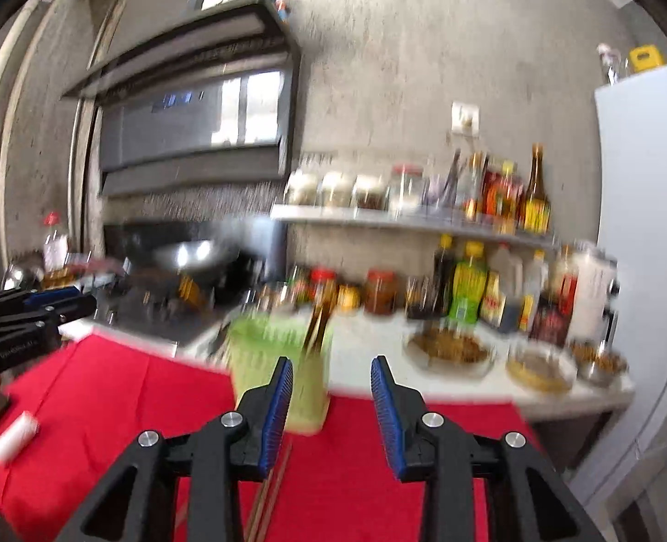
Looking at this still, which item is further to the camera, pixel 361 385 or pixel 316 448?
pixel 361 385

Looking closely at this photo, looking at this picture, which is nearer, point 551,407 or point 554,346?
point 551,407

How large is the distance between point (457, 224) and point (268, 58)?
2.433 feet

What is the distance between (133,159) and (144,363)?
83.3 centimetres

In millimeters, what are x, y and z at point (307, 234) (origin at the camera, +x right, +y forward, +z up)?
(-79, 873, 114)

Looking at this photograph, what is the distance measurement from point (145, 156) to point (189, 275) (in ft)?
2.01

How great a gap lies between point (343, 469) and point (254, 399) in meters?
0.30

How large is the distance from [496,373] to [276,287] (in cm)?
64.9

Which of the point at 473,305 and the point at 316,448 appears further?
the point at 473,305

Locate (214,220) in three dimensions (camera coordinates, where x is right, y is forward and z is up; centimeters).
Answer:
(-40.8, 90.7, 17.8)

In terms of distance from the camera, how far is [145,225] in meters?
0.96

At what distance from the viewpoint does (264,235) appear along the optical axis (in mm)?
888

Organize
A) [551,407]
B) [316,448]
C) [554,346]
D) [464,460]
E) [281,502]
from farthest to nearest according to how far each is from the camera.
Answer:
[554,346]
[551,407]
[316,448]
[281,502]
[464,460]

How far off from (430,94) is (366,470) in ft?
3.06

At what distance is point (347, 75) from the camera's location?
0.73 metres

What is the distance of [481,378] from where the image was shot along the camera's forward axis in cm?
50.7

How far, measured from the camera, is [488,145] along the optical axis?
71.3 cm

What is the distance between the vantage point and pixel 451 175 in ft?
2.17

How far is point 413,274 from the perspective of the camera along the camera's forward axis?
843 millimetres

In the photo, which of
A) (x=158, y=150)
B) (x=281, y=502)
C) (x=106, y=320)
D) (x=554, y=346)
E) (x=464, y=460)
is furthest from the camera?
(x=158, y=150)

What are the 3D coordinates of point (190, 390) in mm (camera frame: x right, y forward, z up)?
(-251, 420, -206)

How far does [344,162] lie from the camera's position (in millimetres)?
804

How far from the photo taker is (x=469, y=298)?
758 mm
